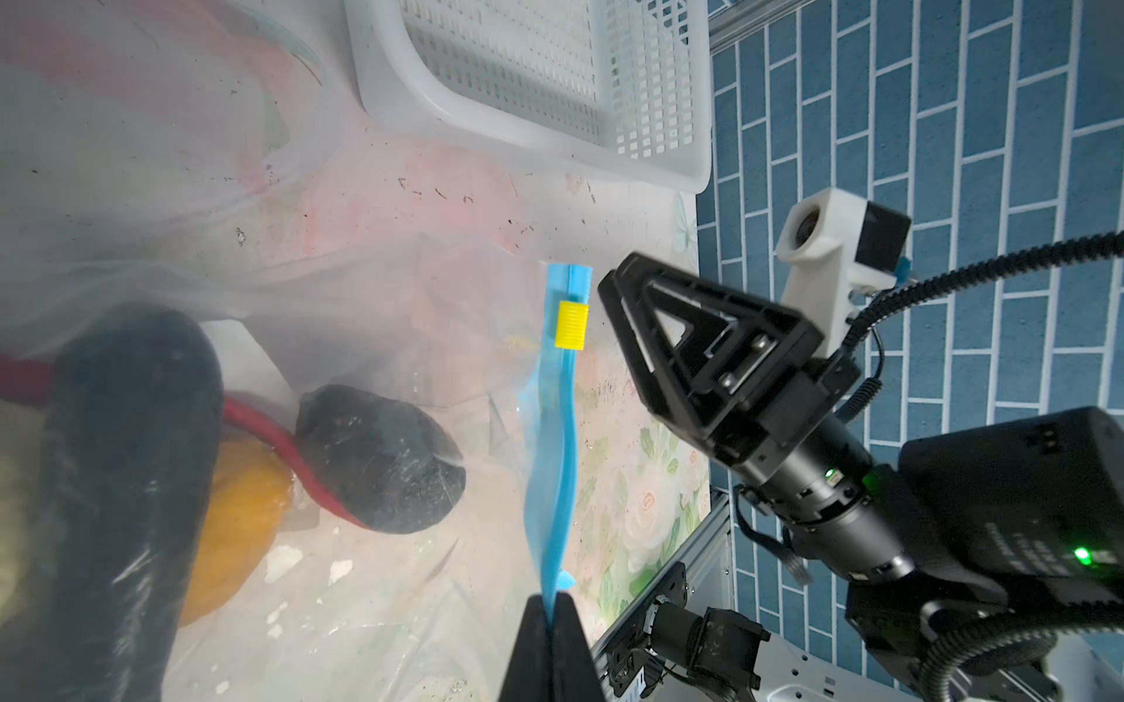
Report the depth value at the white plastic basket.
422 millimetres
